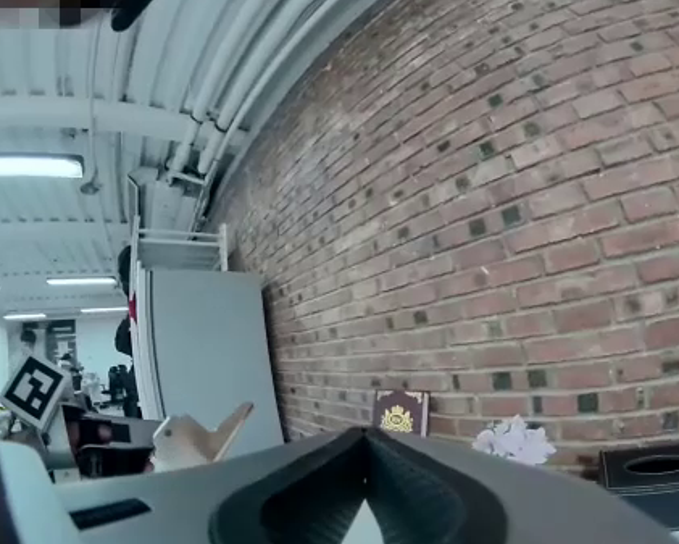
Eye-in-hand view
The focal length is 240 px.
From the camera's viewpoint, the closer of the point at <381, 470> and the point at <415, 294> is the point at <381, 470>.
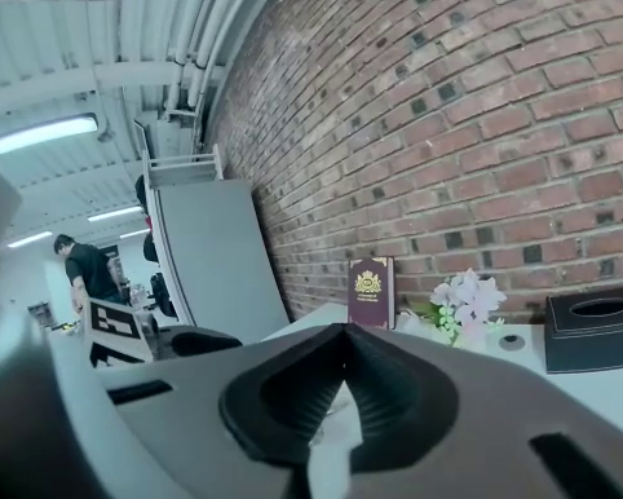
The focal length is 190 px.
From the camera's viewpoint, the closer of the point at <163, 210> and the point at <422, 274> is the point at <422, 274>.
